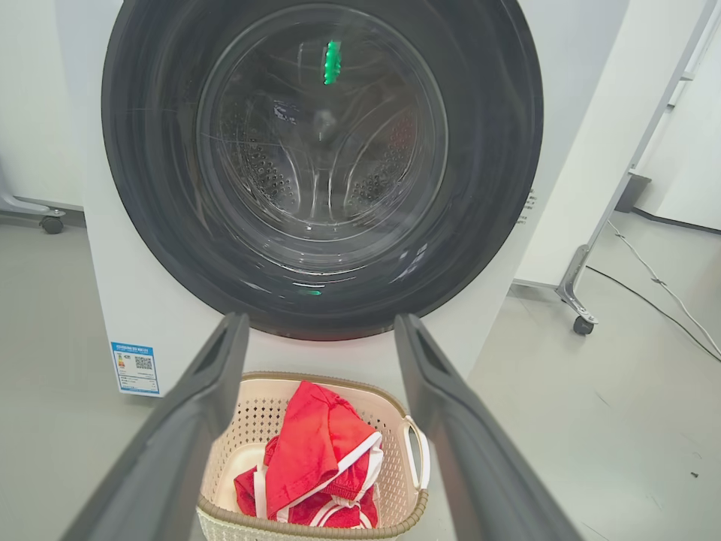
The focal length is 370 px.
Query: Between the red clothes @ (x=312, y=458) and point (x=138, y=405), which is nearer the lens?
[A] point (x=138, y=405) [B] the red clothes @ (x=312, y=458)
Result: B
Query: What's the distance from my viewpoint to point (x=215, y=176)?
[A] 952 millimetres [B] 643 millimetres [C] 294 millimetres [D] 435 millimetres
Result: D
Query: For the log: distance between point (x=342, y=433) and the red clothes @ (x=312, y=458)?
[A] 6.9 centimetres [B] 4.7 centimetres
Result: B
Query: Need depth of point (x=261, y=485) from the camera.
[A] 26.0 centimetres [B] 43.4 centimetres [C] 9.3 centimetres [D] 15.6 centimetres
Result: B
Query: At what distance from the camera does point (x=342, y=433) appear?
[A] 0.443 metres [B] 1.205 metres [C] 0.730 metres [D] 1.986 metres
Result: A
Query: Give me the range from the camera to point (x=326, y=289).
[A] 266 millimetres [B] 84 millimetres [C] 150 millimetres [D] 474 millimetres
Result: D
